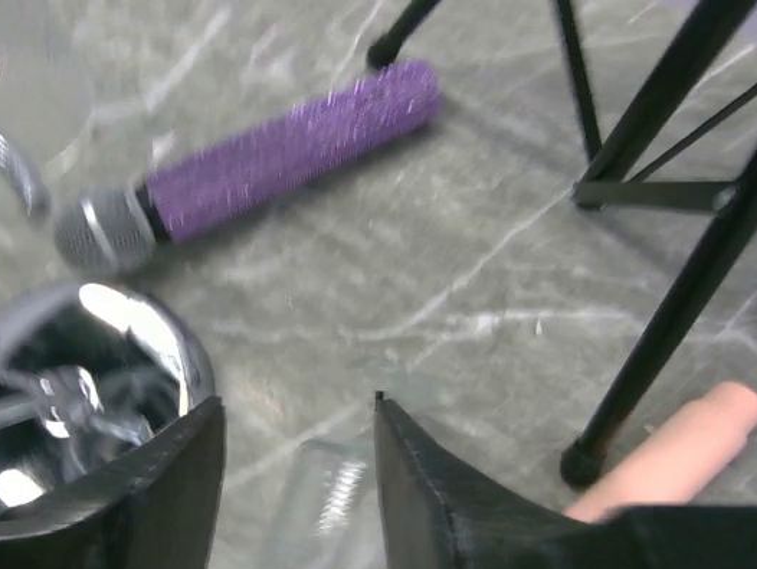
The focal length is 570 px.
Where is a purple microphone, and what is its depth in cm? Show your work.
Pixel: (114, 229)
Endpoints: (60, 253), (438, 93)
Size in pixels = √((438 − 60)² + (253 − 93)²) = 410 px
Physical size ≈ 23.8 cm
Depth = focal length × physical size ÷ size in pixels = 570 × 23.8 ÷ 410 = 33.1 cm
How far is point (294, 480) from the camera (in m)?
0.300
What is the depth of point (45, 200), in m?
0.362
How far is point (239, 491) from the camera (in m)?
0.299
